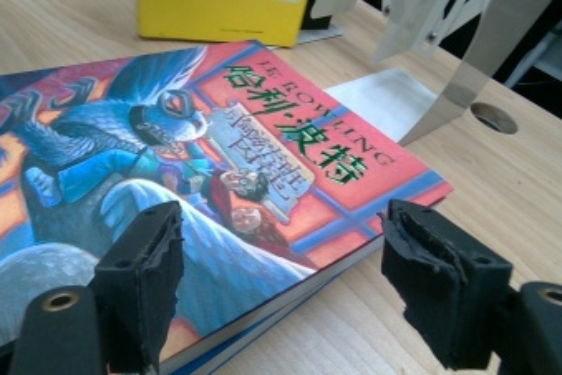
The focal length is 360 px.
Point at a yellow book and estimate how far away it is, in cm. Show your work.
Location: (191, 20)
Edges: (138, 23), (300, 23)
Apparent size = 300 - 138 = 162 px
Actual size ≈ 14.8 cm
Distance from the camera = focal length * actual size / apparent size = 360 * 14.8 / 162 = 32.9 cm
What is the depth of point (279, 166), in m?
0.171
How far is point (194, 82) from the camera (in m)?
0.208
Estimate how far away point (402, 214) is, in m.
0.094
